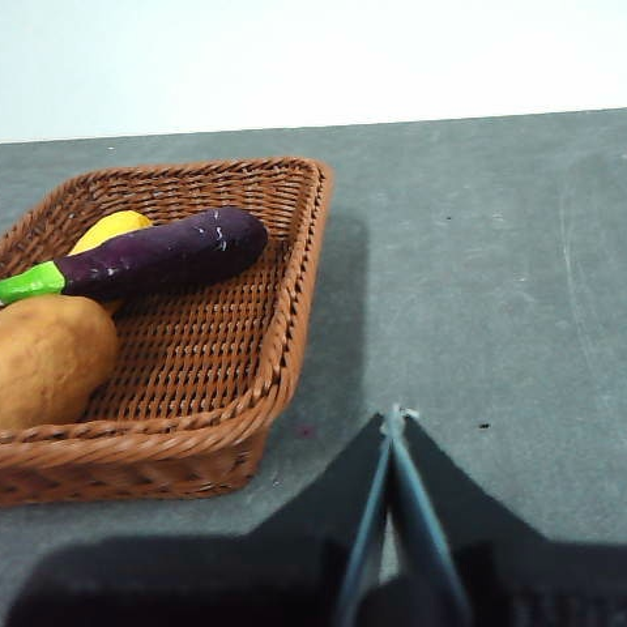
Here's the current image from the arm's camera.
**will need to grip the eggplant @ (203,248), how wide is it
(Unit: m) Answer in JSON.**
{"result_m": 0.034}

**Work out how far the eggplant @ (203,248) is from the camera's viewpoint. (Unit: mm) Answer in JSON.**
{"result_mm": 361}

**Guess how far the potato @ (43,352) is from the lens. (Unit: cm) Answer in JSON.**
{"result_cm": 26.1}

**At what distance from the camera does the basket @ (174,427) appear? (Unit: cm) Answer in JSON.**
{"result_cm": 21.5}

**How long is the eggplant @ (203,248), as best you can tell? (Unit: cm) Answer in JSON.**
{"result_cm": 16.1}

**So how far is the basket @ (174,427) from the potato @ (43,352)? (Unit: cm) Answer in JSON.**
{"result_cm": 9.1}

